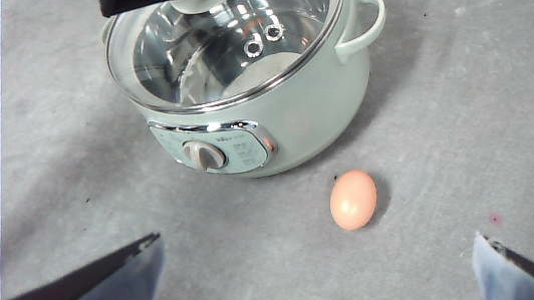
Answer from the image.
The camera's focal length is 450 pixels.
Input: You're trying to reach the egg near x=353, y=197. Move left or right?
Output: right
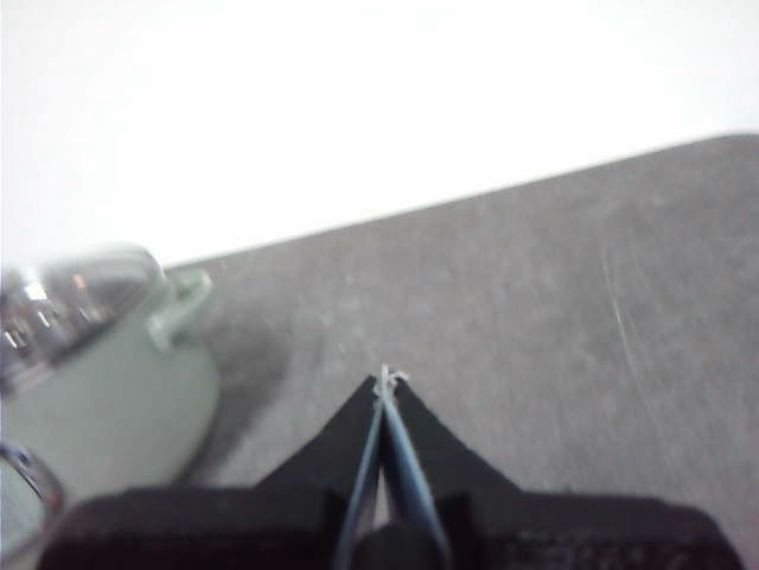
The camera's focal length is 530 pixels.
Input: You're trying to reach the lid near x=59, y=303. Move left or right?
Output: left
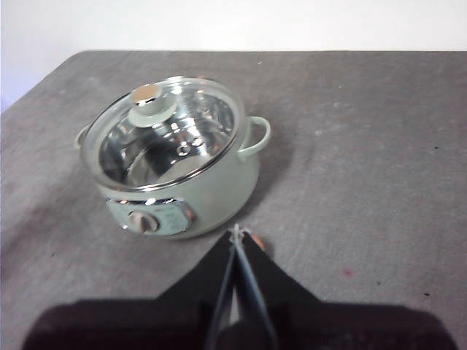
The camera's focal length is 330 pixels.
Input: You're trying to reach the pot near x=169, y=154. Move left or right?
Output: left
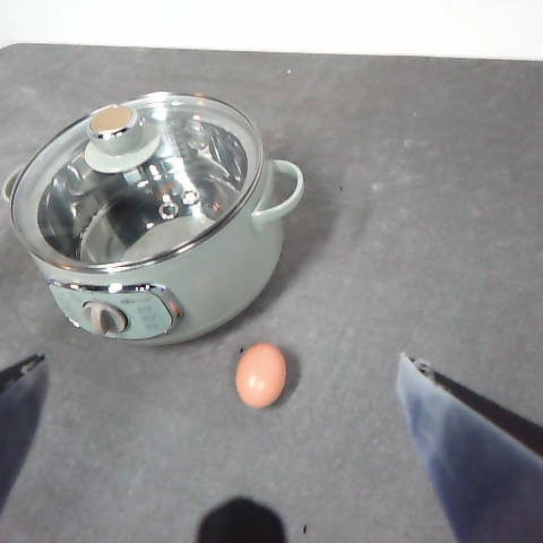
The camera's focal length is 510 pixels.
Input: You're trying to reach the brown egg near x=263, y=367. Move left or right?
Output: right
